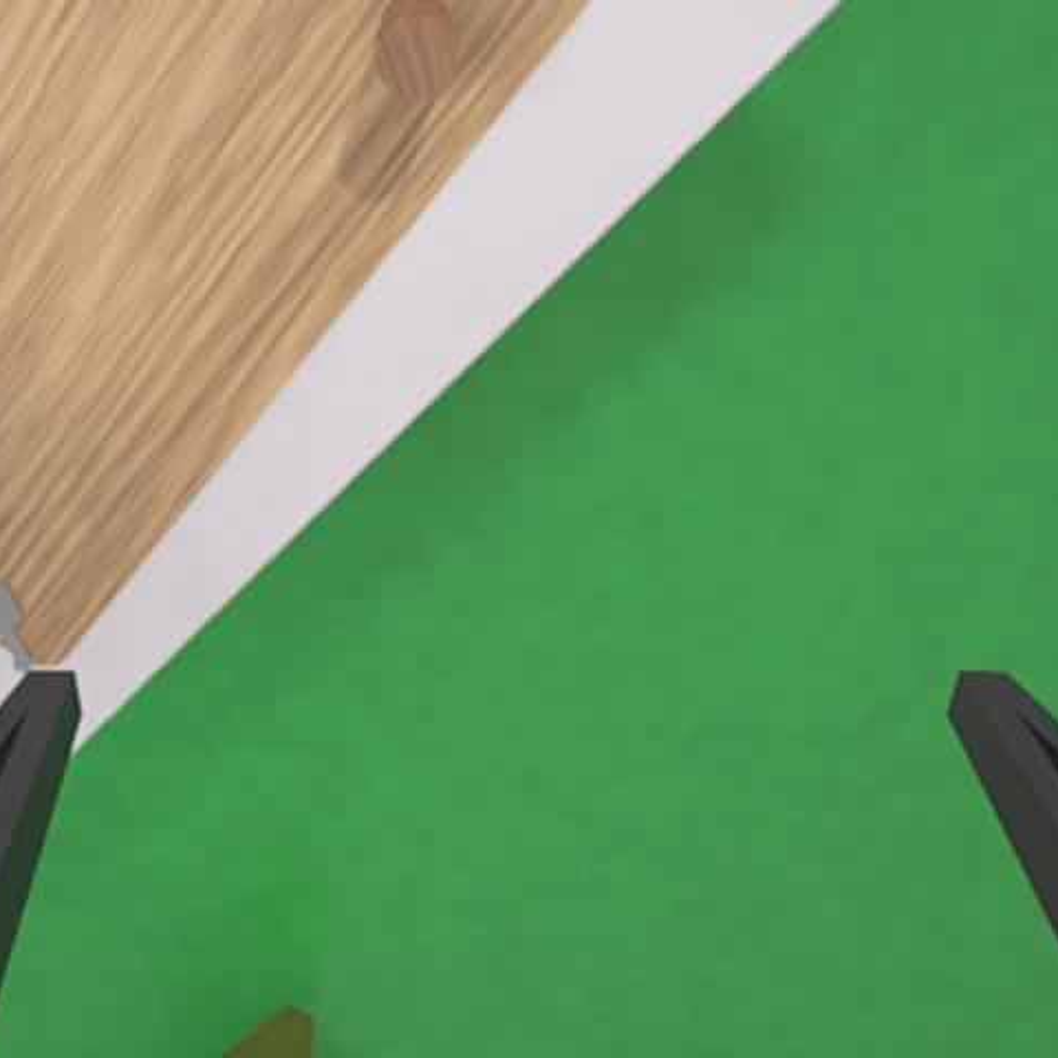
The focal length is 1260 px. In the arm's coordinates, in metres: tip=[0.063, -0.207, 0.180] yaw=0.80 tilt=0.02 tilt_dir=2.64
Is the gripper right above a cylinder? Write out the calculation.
Cylinder: at (415, 47)
Where the gripper would land: (449, 61)
Offset right in the image: about -0.009 m
Offset up in the image: about 0.004 m
Image right, in the arm's axes = (cos(yaw), sin(yaw)) = (cos(0.80), sin(0.80)) = (0.697, 0.717)
Image up, in the arm's axes = (-sin(yaw), cos(yaw)) = (-0.717, 0.697)
Move = offset right * image right + offset up * image up = -0.009 * (0.697, 0.717) + 0.004 * (-0.717, 0.697) = (-0.009, -0.004) m
Goal = tip + move = (0.063, -0.207) + (-0.009, -0.004) = (0.054, -0.211) m
Distance to move = sqrt((-0.009)^2 + (-0.004)^2) = 0.010 m
Lined up (within 0.02 m)? 0.010 < 0.02, so yes
